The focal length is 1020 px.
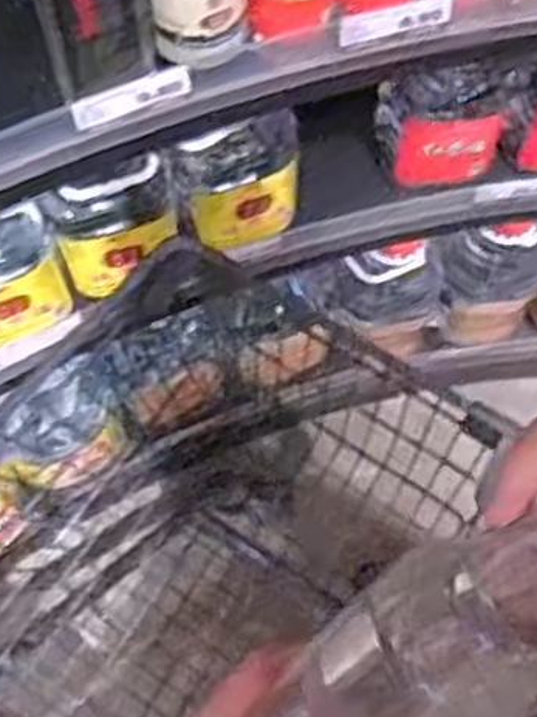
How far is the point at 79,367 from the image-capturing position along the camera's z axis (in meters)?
1.135

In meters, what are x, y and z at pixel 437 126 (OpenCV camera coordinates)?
(0.170, -0.235, 1.016)

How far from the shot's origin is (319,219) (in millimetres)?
1050

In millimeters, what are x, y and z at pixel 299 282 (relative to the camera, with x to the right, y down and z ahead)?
(36, -89, 1178)

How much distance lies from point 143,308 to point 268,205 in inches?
7.68

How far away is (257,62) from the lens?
2.548 feet

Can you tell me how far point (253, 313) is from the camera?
1149 millimetres

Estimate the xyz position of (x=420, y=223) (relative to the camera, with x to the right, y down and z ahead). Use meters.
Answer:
(0.167, -0.149, 1.110)

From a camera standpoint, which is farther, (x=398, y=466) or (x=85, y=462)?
(x=85, y=462)

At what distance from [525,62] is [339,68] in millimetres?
253

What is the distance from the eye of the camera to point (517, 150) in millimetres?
1051

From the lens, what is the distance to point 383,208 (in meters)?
1.074

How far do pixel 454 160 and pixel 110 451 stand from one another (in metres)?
0.501

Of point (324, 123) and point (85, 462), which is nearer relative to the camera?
point (324, 123)

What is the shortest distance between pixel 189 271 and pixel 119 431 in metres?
0.207

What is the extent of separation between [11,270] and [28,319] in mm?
92

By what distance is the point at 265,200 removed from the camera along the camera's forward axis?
996 mm

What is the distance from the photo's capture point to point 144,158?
2.784 ft

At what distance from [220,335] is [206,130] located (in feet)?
1.101

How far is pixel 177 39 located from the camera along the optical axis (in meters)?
0.733
